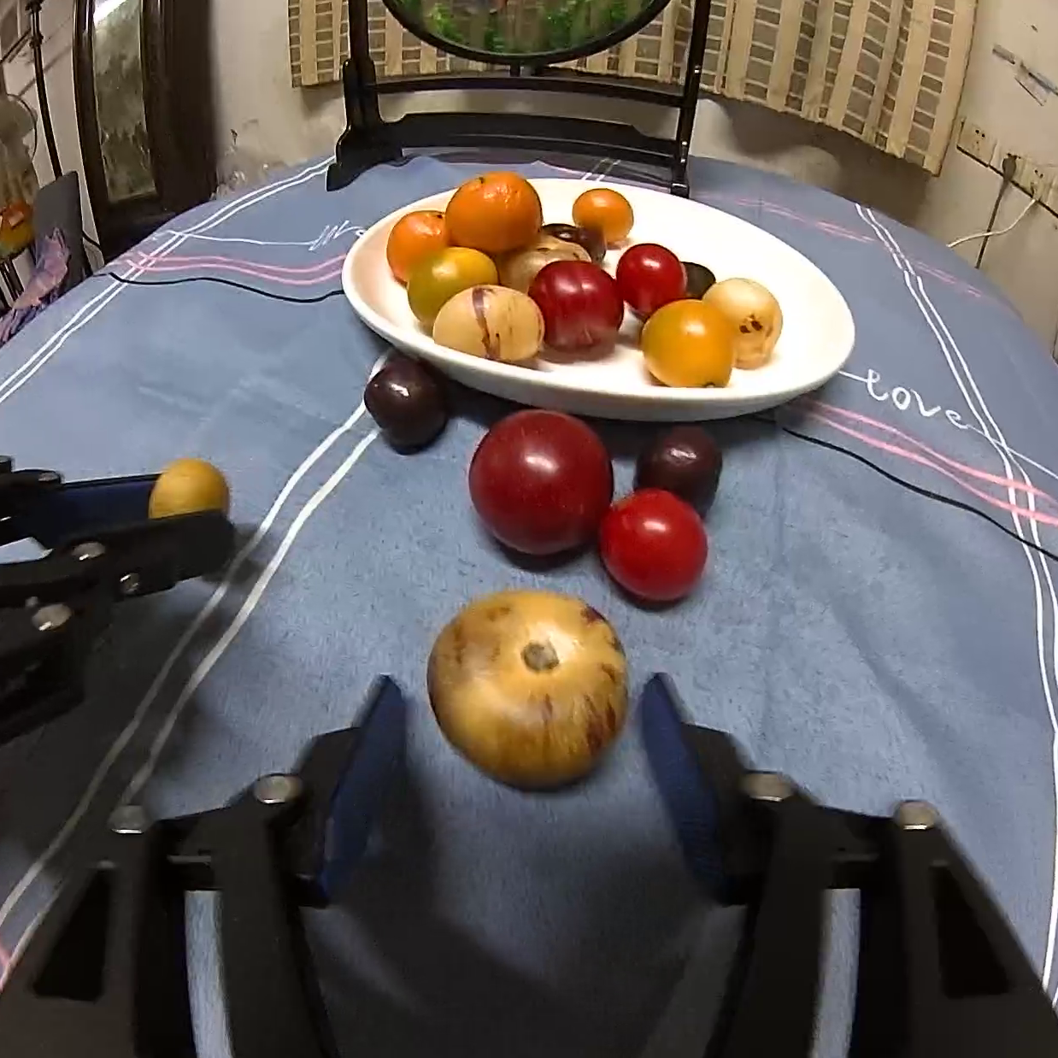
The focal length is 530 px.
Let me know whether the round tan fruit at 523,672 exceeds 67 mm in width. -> No
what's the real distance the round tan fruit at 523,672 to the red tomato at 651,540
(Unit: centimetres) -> 5
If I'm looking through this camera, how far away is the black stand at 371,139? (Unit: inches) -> 17
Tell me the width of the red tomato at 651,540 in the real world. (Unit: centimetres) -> 3
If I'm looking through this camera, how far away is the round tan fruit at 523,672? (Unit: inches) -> 4
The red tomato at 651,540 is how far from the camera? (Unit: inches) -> 5
